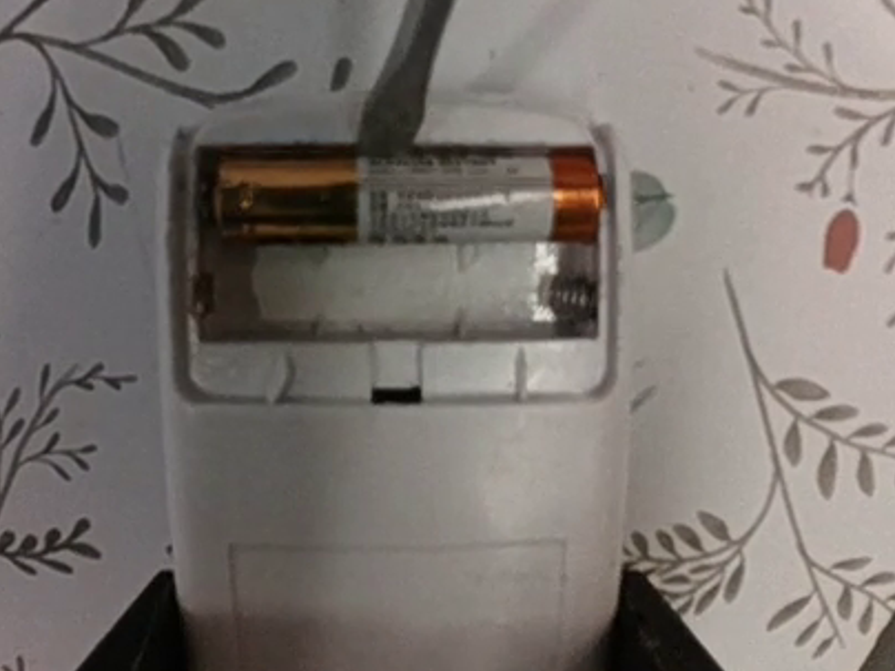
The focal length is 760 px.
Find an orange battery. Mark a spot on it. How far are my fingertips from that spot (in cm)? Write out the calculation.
Where the fingertips would meet: pixel (399, 611), depth ~ 9.4 cm
Orange battery: pixel (262, 193), depth ~ 8.1 cm
Ahead = object depth - fingertip depth = 8.1 - 9.4 = -1.3 cm
Right of the fingertips ~ -1.5 cm
Down from the fingertips ~ -5.6 cm
Straight-line distance = sqrt(ahead**2 + right**2 + down**2) = sqrt((-1.3)**2 + (-1.5)**2 + (-5.6)**2) = 5.9 cm
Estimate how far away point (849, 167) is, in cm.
8.9
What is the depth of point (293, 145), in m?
0.082
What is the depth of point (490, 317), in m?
0.082
